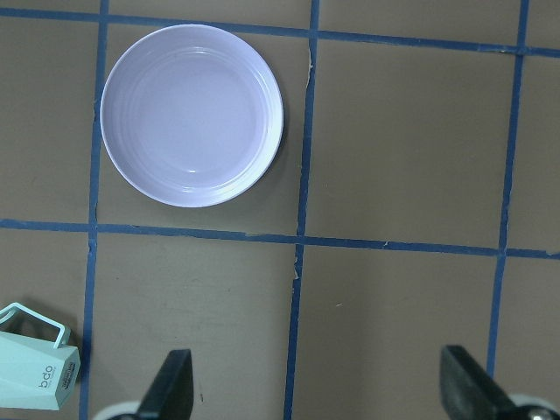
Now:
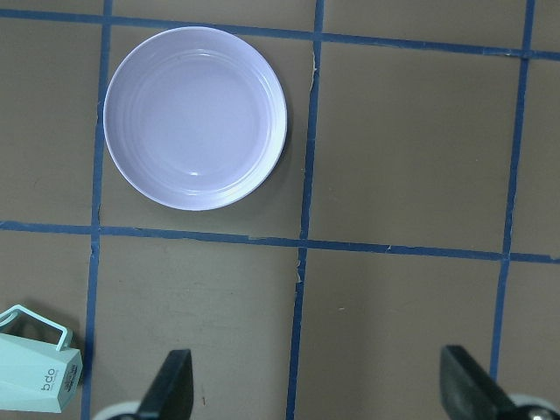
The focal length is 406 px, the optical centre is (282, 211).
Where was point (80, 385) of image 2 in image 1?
[77, 382]
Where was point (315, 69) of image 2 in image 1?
[311, 66]
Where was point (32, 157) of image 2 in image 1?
[30, 155]
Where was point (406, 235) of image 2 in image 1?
[403, 231]
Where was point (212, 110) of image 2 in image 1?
[208, 108]
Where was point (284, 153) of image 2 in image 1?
[281, 150]
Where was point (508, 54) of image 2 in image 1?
[503, 51]
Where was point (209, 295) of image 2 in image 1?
[207, 292]
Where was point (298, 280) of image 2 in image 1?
[296, 276]
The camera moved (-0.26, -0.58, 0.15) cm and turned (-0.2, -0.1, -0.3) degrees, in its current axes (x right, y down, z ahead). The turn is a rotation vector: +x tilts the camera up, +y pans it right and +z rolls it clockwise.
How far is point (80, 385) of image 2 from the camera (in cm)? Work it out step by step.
Same point in image 1: (77, 382)
Lens distortion: small
With the camera's turn undone = (77, 382) rotated by (0.2, 0.1, 0.3) degrees = (77, 379)
Parallax in y = 379 - 385 = -6 px, too small to triangulate
Depth by eye: about 48.2 cm
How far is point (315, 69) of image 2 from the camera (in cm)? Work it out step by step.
Same point in image 1: (311, 66)
Lens distortion: small
With the camera's turn undone = (311, 66) rotated by (0.2, 0.1, 0.3) degrees = (313, 65)
Parallax in y = 65 - 69 = -4 px, too small to triangulate
Depth by eye: about 47.2 cm
